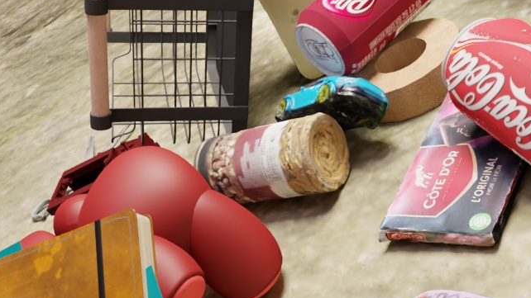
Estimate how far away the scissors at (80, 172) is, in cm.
77.3
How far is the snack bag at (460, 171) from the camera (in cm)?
47.8
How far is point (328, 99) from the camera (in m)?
0.548
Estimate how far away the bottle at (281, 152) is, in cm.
55.9
